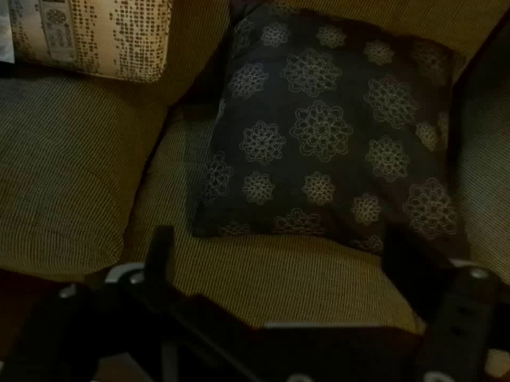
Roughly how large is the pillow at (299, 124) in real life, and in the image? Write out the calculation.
True size ≈ 42.1 cm
Opposite edges: (216, 117), (447, 138)
Size in pixels = √((447 - 216)² + (138 - 117)²) = 232 px
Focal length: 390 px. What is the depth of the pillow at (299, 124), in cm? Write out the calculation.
Depth = focal length · true size / size in pixels = 390 · 42.1 / 232 = 70.8 cm
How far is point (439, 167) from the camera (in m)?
0.682
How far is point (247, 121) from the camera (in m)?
0.679
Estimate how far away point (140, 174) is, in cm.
80.1
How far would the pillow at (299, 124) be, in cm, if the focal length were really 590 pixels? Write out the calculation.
Depth = focal length · true size / size in pixels = 590 · 42.1 / 232 = 107.1 cm
